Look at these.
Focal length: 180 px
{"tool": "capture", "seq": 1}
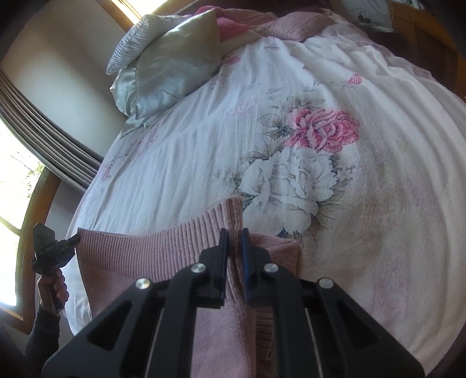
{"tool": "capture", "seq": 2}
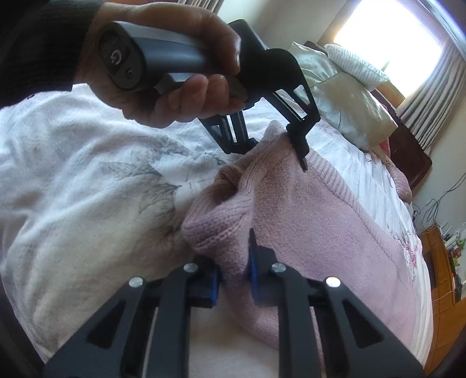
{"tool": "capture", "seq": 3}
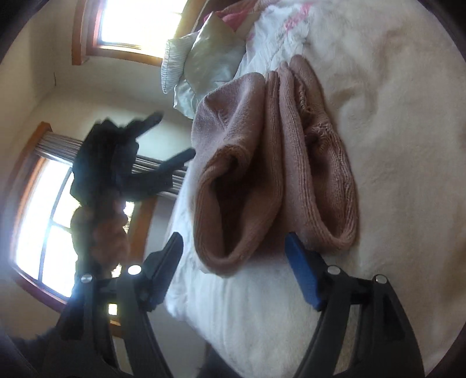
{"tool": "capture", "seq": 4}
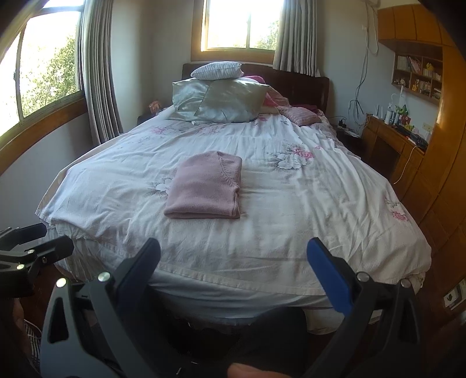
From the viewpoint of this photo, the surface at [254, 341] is 30.0 cm away.
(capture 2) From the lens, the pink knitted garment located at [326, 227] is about 18.6 cm away.
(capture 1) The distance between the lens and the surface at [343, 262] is 15.3 cm.
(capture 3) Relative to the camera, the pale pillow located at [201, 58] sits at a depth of 76.9 cm.
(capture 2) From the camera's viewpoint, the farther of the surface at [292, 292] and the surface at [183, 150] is the surface at [183, 150].
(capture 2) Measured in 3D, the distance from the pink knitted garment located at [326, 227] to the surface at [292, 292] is 14.7 cm.
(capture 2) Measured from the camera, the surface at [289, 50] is 80.3 cm away.
